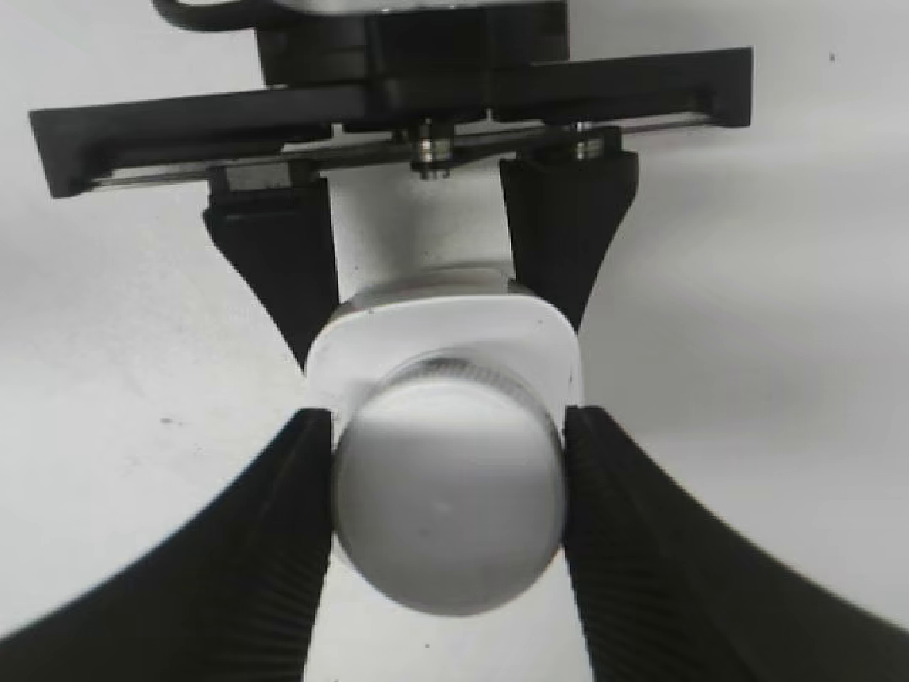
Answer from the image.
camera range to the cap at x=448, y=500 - 10.4 cm
